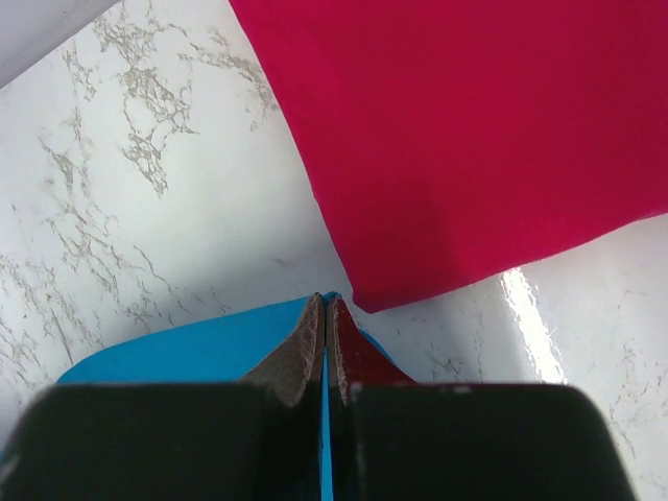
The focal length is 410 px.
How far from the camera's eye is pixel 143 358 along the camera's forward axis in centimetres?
26.4

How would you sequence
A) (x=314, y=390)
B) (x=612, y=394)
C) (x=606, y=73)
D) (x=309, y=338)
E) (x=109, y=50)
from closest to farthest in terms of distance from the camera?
(x=314, y=390), (x=309, y=338), (x=606, y=73), (x=612, y=394), (x=109, y=50)

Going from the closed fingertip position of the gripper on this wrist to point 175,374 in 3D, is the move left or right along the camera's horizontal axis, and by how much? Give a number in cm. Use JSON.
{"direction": "left", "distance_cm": 9.7}

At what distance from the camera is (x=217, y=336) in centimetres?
24.8

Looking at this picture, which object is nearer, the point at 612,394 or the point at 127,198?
the point at 612,394

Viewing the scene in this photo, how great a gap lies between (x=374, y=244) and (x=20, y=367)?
1.188 feet

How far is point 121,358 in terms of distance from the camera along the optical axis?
26.9 cm

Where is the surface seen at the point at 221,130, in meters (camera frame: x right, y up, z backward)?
(-0.075, 0.082, -0.276)

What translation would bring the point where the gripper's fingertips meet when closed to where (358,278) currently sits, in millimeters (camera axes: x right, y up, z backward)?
(16, 6, -69)

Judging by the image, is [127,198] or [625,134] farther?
[127,198]

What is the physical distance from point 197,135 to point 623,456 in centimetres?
32.5

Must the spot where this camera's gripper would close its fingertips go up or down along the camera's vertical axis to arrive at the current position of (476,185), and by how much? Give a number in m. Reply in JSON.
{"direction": "up", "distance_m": 0.053}

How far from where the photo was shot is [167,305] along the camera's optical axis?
0.308 meters

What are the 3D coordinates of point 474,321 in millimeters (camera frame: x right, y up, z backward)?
(84, -42, -239)

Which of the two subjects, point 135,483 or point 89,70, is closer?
point 135,483

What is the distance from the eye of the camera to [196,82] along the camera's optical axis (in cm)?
27.8

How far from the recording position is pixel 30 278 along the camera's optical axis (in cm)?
35.2

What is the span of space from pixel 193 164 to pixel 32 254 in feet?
0.599

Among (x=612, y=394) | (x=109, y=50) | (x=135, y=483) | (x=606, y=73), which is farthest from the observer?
(x=109, y=50)

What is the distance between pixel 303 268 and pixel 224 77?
0.137 meters

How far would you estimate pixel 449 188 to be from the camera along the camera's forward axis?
204mm

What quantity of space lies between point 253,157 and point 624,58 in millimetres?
205

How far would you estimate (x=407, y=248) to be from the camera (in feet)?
0.693

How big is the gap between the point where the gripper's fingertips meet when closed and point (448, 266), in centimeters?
8.6

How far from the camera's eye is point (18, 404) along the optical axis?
0.377 m

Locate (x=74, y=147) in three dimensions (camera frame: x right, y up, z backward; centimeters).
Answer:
(-20.3, 8.2, -31.8)

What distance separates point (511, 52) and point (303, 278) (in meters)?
0.172
